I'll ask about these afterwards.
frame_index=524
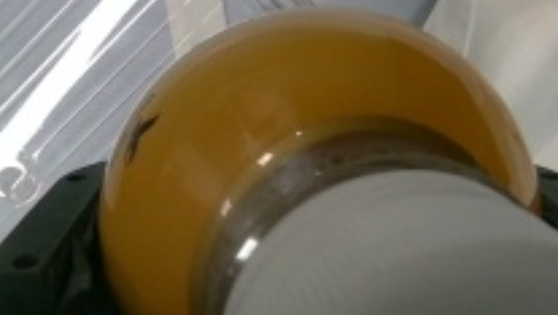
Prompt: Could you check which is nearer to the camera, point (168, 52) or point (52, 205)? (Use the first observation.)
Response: point (52, 205)

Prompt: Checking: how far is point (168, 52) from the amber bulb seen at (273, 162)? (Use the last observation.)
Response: 18.7 centimeters

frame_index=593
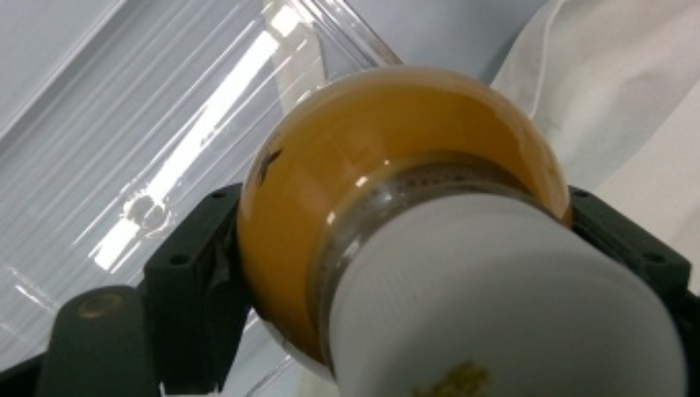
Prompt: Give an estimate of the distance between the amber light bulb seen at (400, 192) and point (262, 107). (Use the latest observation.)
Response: 16.7 centimeters

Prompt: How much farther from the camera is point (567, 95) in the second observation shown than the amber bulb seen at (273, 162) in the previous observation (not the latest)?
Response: 9.0 centimeters

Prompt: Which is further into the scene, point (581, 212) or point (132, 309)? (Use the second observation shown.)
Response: point (581, 212)

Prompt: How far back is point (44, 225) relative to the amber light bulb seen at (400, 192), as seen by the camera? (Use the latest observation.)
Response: 16.0 centimeters

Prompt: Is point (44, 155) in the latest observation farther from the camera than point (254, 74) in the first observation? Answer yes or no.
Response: yes

